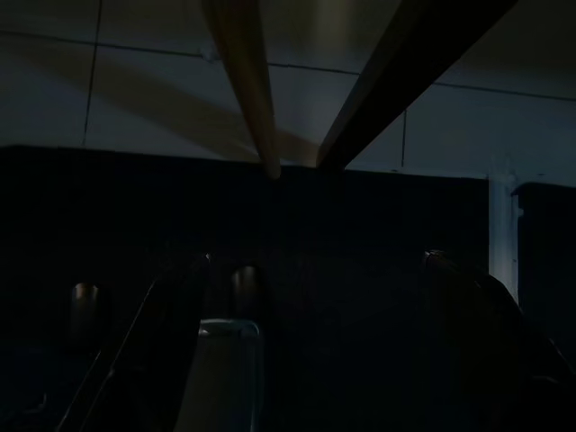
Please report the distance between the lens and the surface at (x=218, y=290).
Roughly 62.2 centimeters
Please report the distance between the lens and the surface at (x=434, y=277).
Roughly 10.1 centimeters
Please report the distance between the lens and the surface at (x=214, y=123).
Roughly 65.2 centimeters
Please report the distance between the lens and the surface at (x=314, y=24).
Roughly 68.6 centimeters
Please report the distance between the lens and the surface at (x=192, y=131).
Roughly 64.9 centimeters
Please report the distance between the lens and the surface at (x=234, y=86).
Roughly 35.3 centimeters
